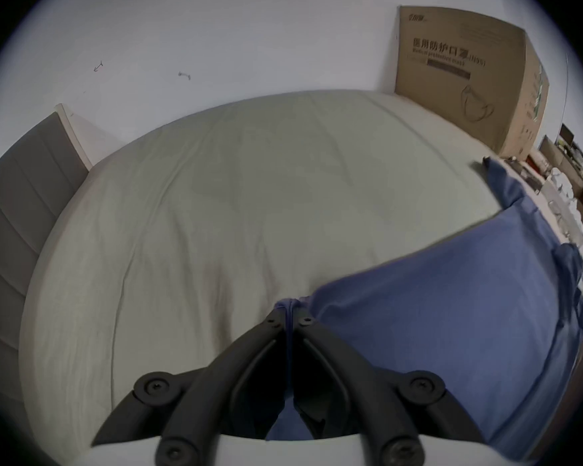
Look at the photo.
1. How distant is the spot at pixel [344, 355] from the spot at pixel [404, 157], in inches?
12.4 in
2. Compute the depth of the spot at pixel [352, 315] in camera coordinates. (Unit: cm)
13.0 cm
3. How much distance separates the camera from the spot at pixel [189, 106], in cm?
55.9 cm
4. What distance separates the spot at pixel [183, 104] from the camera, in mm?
545 mm
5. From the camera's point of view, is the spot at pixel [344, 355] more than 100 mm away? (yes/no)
No
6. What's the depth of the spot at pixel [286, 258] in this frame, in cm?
16.6 cm
